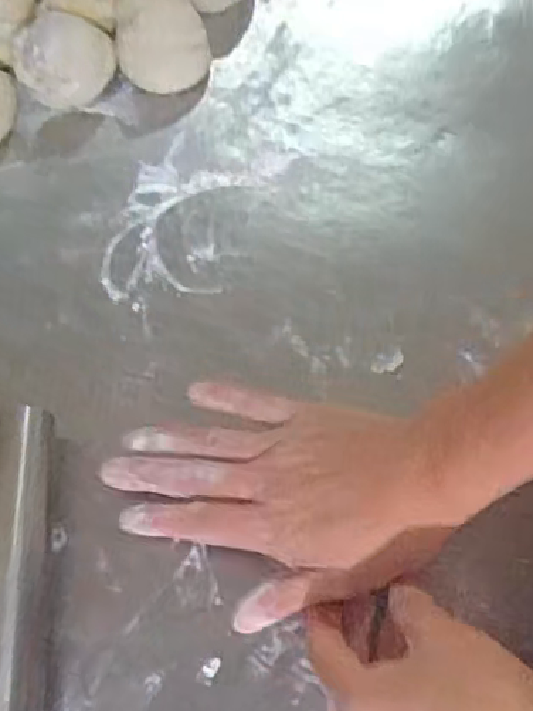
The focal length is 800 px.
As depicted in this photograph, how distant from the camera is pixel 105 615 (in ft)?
1.299

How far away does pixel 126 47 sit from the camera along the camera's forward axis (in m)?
0.525

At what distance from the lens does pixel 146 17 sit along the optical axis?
514mm

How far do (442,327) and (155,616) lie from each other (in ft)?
0.749

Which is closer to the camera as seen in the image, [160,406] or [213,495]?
[213,495]

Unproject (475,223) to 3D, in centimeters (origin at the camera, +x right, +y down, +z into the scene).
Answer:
(12.7, -8.0, 49.6)

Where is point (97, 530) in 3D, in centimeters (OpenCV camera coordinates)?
(-9.0, 9.2, 41.7)

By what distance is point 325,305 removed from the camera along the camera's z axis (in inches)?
18.73

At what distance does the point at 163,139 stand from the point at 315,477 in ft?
0.866

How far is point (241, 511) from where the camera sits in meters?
0.383

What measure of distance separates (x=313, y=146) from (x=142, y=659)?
0.329 m

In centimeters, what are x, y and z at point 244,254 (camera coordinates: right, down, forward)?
(-1.3, -6.1, 49.1)

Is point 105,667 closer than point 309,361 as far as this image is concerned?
Yes

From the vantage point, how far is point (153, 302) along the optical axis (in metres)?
0.473

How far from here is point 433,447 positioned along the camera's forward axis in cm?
35.5

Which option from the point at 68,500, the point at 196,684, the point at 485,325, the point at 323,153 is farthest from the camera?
the point at 323,153

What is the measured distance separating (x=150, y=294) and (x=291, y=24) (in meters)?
0.231

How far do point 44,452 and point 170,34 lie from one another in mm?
282

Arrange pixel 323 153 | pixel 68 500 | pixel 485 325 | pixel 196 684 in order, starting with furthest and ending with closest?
pixel 323 153 > pixel 485 325 > pixel 68 500 > pixel 196 684

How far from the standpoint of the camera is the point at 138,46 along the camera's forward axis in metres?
0.522

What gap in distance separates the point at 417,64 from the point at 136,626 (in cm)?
40.4

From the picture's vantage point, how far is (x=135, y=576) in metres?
0.404

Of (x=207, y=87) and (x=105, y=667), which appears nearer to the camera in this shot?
(x=105, y=667)
